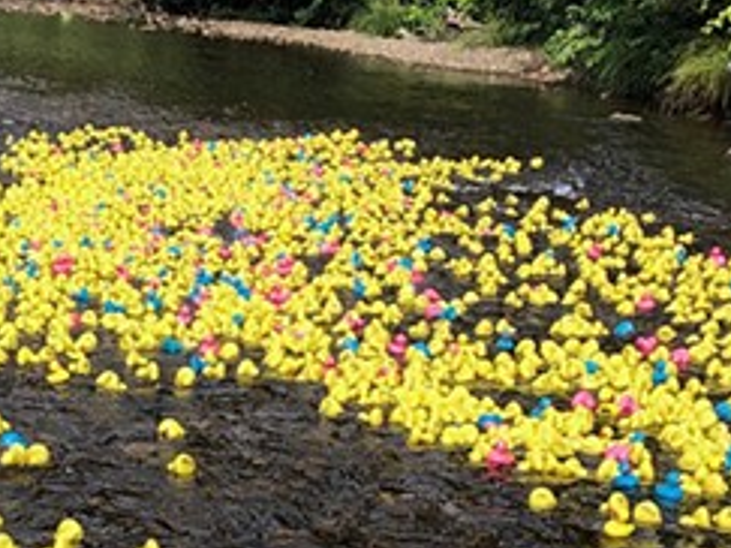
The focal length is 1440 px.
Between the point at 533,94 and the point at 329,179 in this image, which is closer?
the point at 329,179

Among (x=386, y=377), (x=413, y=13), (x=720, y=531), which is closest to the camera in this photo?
(x=720, y=531)

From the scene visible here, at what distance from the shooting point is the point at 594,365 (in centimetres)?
721

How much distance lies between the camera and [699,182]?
1282 centimetres

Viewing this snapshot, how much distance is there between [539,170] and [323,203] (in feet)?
9.00

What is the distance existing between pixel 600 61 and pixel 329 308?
1166 cm

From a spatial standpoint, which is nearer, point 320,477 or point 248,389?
point 320,477

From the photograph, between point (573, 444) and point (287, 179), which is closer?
point (573, 444)

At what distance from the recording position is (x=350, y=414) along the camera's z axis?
6525 millimetres

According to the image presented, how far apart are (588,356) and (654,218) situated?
3929mm

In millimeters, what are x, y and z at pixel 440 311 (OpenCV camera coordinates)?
(411, 207, 8230)

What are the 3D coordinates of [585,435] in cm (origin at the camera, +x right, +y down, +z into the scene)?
(92, 68, 633)

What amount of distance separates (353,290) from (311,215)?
195 cm

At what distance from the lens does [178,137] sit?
533 inches

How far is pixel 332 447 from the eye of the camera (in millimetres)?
6075

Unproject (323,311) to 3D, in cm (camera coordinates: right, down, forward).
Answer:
(-24, 21, 806)

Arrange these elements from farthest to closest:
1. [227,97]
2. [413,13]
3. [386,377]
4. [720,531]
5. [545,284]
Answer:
[413,13]
[227,97]
[545,284]
[386,377]
[720,531]

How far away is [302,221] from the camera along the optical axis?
10.3 metres

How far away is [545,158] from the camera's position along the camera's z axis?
13750mm

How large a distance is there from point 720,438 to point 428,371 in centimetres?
138

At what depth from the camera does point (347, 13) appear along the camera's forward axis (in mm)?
26720

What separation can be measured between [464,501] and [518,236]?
4545 millimetres

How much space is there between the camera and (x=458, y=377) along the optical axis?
7076 millimetres
